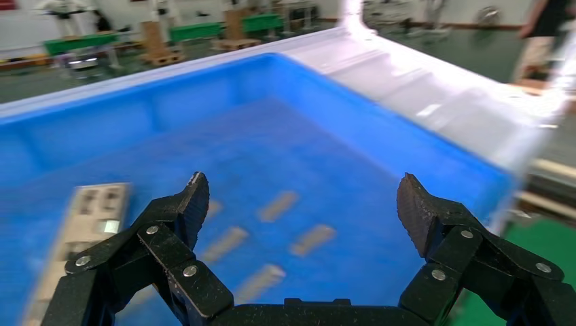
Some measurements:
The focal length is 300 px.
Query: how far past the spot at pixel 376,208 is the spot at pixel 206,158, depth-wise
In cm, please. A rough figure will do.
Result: 5 centimeters
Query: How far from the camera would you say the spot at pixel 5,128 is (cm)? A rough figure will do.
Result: 30 centimeters
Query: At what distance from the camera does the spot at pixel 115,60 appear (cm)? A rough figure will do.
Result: 311 centimeters
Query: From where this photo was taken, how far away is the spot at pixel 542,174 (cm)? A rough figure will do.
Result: 84 centimeters
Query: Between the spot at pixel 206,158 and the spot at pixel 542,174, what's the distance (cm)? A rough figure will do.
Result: 96 centimeters
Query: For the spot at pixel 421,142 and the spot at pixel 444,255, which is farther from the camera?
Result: the spot at pixel 421,142
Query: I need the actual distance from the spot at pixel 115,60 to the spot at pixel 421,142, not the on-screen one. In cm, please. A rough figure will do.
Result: 360 centimeters
